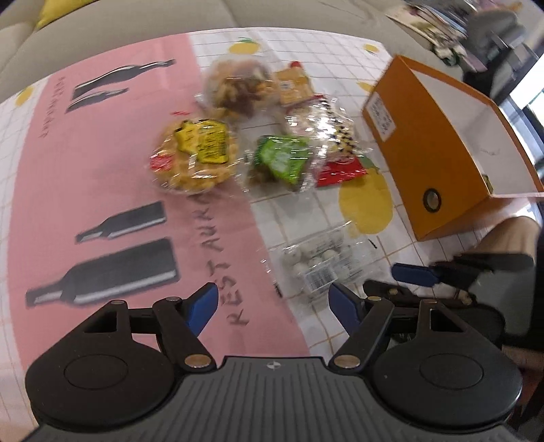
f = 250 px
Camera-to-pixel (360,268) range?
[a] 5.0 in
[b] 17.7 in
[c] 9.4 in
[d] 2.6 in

c

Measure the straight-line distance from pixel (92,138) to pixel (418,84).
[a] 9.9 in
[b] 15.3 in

b

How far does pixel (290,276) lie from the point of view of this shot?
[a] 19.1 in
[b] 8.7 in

b

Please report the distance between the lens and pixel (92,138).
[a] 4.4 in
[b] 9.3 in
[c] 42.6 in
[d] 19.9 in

b

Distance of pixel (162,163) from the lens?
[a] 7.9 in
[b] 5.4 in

a

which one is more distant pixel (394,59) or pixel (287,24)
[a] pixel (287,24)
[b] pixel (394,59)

a

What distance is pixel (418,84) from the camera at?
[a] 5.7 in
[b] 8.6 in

b

